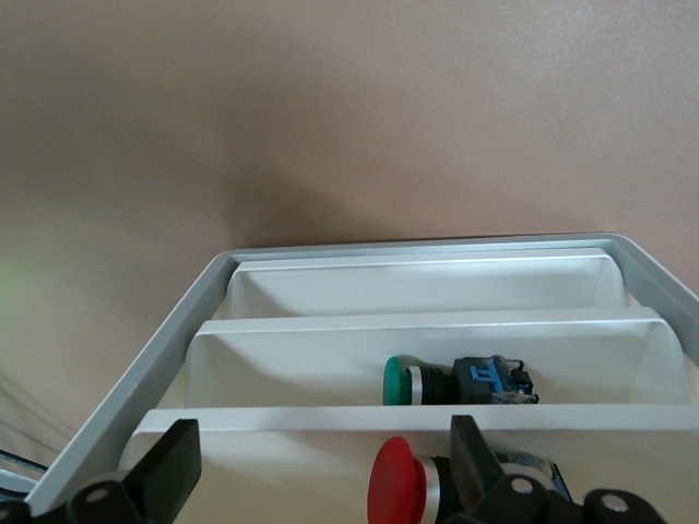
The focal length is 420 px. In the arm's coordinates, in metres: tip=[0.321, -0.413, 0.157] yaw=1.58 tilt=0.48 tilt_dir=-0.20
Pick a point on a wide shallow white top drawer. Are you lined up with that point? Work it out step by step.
Wide shallow white top drawer: pixel (360, 431)
Going straight down, the gripper lands at: (326, 426)
Error right in the picture ≈ 0.014 m
Error up in the picture ≈ 0.000 m
Picture right, in the arm's axes = (cos(yaw), sin(yaw)) = (cos(1.58), sin(1.58)) = (-0.009, 1.000)
Picture up, in the arm's axes = (-sin(yaw), cos(yaw)) = (-1.000, -0.009)
Move = error right × picture right + error up × picture up = 0.014 × (-0.009, 1.000) + 0.000 × (-1.000, -0.009) = (0.000, 0.014) m
Goal = tip + move = (0.321, -0.413) + (0.000, 0.014) = (0.321, -0.399) m
Length of the move = √(0.000² + 0.014²) = 0.014 m
Lined up (within 0.02 m)? 0.014 < 0.02, so yes
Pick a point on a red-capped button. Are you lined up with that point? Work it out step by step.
Red-capped button: pixel (394, 480)
Going straight down, the gripper lands at: (326, 426)
Error right in the picture ≈ 0.027 m
Error up in the picture ≈ -0.008 m
Picture right, in the arm's axes = (cos(yaw), sin(yaw)) = (cos(1.58), sin(1.58)) = (-0.009, 1.000)
Picture up, in the arm's axes = (-sin(yaw), cos(yaw)) = (-1.000, -0.009)
Move = error right × picture right + error up × picture up = 0.027 × (-0.009, 1.000) + (-0.008) × (-1.000, -0.009) = (0.008, 0.027) m
Goal = tip + move = (0.321, -0.413) + (0.008, 0.027) = (0.329, -0.386) m
Length of the move = √(0.008² + 0.027²) = 0.028 m
Lined up (within 0.02 m)? 0.028 ≥ 0.02, so no
